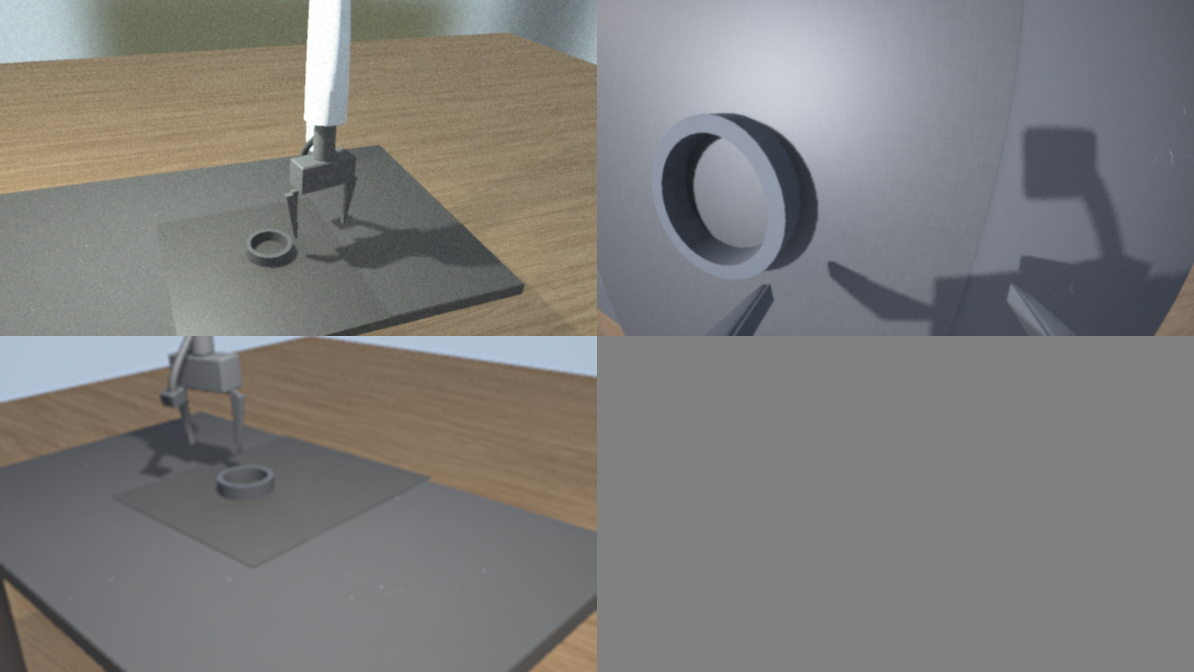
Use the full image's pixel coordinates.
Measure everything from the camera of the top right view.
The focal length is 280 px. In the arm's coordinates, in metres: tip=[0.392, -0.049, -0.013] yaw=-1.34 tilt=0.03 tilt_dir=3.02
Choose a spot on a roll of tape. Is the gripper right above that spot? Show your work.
Roll of tape: at (680, 210)
Where the gripper would land: (891, 252)
Error right in the picture: about -0.135 m
Error up in the picture: about 0.025 m
Picture right, in the arm's axes = (cos(yaw), sin(yaw)) = (cos(-1.34), sin(-1.34)) = (0.229, -0.973)
Picture up, in the arm's axes = (-sin(yaw), cos(yaw)) = (0.973, 0.229)
Move = error right * picture right + error up * picture up = -0.135 * (0.229, -0.973) + 0.025 * (0.973, 0.229) = (-0.007, 0.137) m
Target = tip + move = (0.392, -0.049) + (-0.007, 0.137) = (0.385, 0.088) m
Length of the move = sqrt((-0.007)^2 + 0.137^2) = 0.137 m
Lined up (within 0.02 m)? 0.137 >= 0.02, so no
